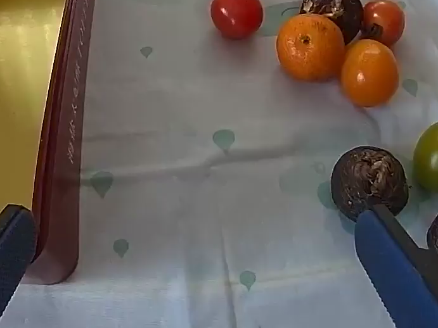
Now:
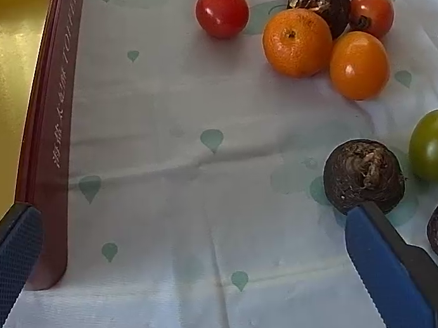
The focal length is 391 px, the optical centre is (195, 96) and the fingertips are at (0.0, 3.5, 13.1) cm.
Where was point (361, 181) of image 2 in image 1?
[368, 188]
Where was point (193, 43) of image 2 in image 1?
[206, 42]
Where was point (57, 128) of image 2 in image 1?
[72, 124]
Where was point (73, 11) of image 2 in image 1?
[87, 3]
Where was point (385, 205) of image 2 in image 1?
[392, 211]
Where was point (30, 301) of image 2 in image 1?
[40, 296]
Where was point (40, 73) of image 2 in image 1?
[57, 67]
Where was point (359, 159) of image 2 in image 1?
[367, 166]
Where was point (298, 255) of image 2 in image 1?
[305, 257]
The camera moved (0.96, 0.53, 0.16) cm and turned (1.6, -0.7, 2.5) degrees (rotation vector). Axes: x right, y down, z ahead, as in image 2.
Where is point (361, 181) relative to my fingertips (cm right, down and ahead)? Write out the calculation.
Same point in image 1: (368, 188)
Lens distortion: too large to triangulate
Depth ≈ 15.6 cm
Right of the camera ≈ 7.2 cm
Down from the camera ≈ 3.7 cm
Offset = (right, down, depth) − fingertips = (7.2, 3.7, 15.6) − (0.0, 3.5, 13.1) = (7.2, 0.2, 2.5) cm
Between the fingers? no
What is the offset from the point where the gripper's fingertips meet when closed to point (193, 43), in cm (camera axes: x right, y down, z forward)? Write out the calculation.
Same point in image 1: (206, 42)
Lens distortion: small
With the camera's turn undone = (206, 42) rotated by (-1.6, 0.7, -2.5) degrees = (209, 53)
Disparity in x = 209 − 193 = 16 px
Pixels from centre = 209 − 195 = 14 px
Depth = (focal length × move right − pixels from centre × move ahead) ÷ disparity = (391 × 0.96 − 14 × 0.16) ÷ 16 = (375.36 − 2.24) ÷ 16 = 373.12 ÷ 16 = 23.3 cm
Right of the camera = (x − centre x) × depth ÷ focal length = (193 − 195) × 23.3 ÷ 391 = -0.1 cm
Down from the camera = (y − centre y) × depth ÷ focal length = (43 − 96) × 23.3 ÷ 391 = -3.2 cm
Offset = (right, down, depth) − fingertips = (-0.1, -3.2, 23.3) − (0.0, 3.5, 13.1) = (-0.1, -6.7, 10.2) cm
Between the fingers? no
